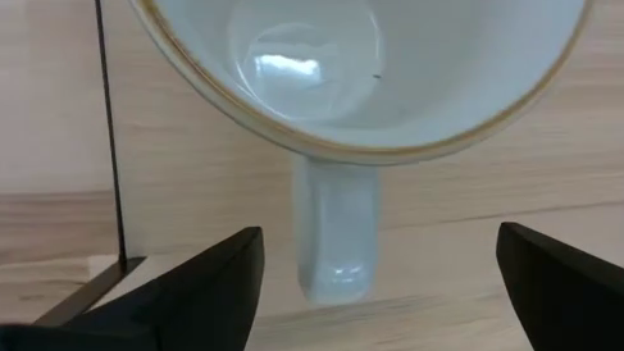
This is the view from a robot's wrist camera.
I want to know how far the surface at (x=121, y=103) is from the camera. Give it in centimeters. A rough figure will do.
About 21 centimeters.
The surface at (x=399, y=204) is less than 50 centimeters from camera, true? (yes/no)
Yes.
Depth estimate for the surface at (x=402, y=203), please. Give it in centimeters. A rough figure will do.
About 24 centimeters.
Depth estimate for the surface at (x=42, y=253), please. Give it in centimeters. A rough figure will do.
About 21 centimeters.
The surface at (x=213, y=226) is it farther from camera than the surface at (x=570, y=254)? (yes/no)
Yes.
